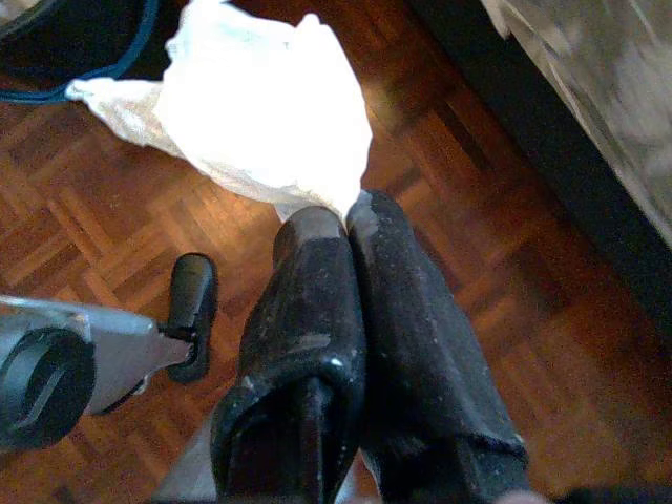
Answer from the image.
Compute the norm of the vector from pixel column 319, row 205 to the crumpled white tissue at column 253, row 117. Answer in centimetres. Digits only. 2.6
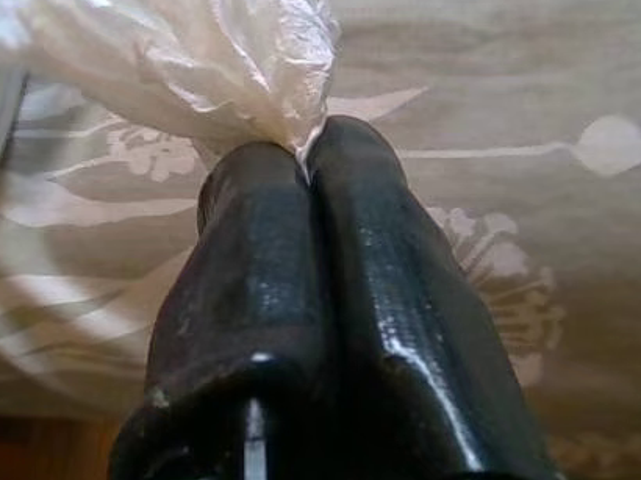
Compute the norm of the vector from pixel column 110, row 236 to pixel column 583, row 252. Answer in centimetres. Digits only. 16.3
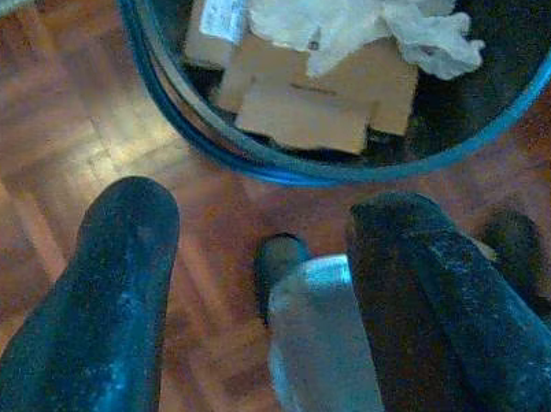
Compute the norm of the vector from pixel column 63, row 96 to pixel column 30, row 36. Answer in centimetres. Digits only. 8.0
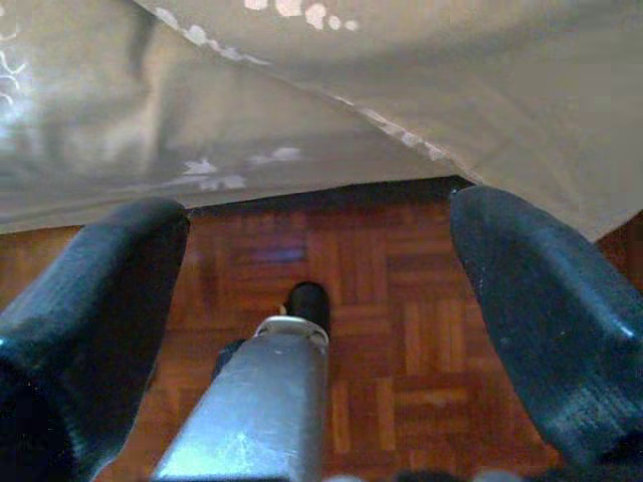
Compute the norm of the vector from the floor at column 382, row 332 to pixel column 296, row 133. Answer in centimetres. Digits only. 47.0
